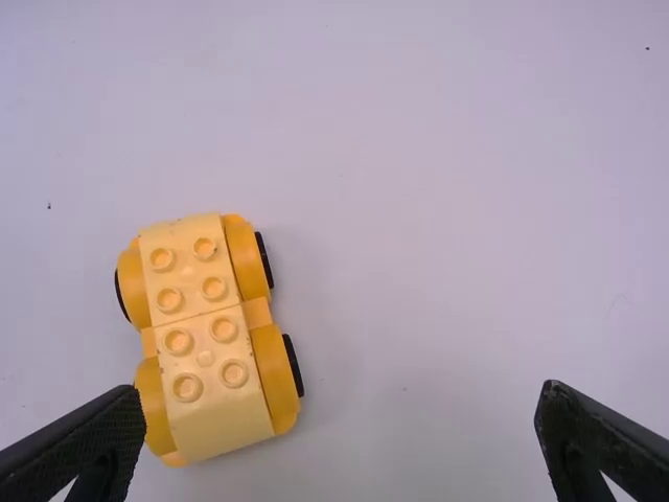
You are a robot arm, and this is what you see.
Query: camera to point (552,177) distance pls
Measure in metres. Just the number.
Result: 0.235
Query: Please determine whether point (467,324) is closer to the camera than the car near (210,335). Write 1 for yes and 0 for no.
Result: 0
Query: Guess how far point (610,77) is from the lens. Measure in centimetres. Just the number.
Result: 27.1
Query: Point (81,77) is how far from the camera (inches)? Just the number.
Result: 9.0
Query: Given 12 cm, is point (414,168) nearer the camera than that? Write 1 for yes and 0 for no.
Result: 0
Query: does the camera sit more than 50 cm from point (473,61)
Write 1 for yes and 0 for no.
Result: 0
